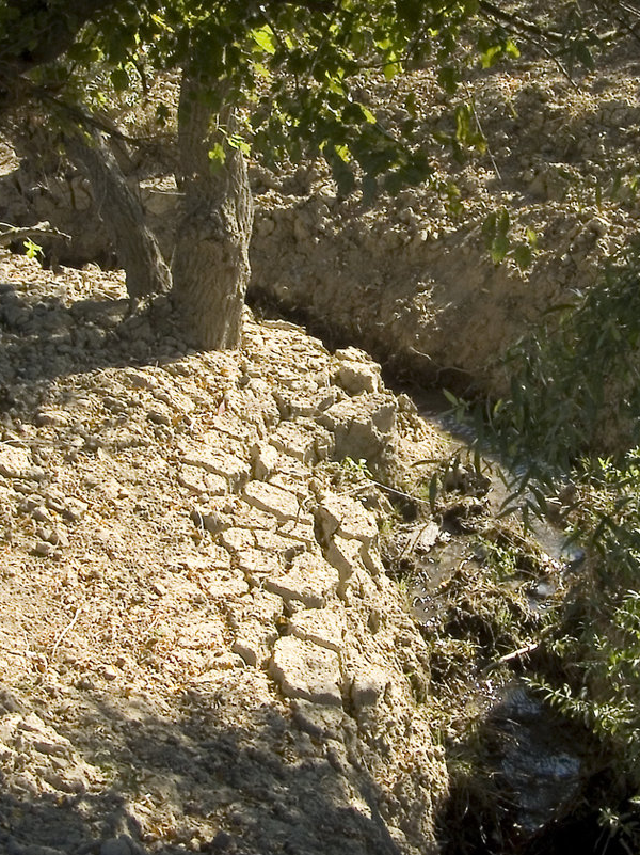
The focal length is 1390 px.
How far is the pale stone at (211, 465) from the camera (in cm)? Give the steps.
Endpoints: (188, 450), (247, 480)
Actual span ≈ 28.5 cm
Span in the image = √((247 − 188)² + (480 − 450)²) = 66 px
Depth = focal length × actual span / span in the image = 1390 × 28.5 / 66 = 600.2 cm
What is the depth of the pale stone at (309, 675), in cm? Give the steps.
Endpoints: (268, 670), (340, 670)
Actual span ≈ 26.2 cm
Span in the image = 340 − 268 = 72 px
Depth = focal length × actual span / span in the image = 1390 × 26.2 / 72 = 505.8 cm
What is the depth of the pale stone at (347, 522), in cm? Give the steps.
Endpoints: (316, 519), (375, 519)
Actual span ≈ 26.5 cm
Span in the image = 375 − 316 = 59 px
Depth = focal length × actual span / span in the image = 1390 × 26.5 / 59 = 624.3 cm
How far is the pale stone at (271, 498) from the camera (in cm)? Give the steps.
Endpoints: (243, 488), (298, 512)
Actual span ≈ 26.1 cm
Span in the image = √((298 − 243)² + (512 − 488)²) = 60 px
Depth = focal length × actual span / span in the image = 1390 × 26.1 / 60 = 604.6 cm
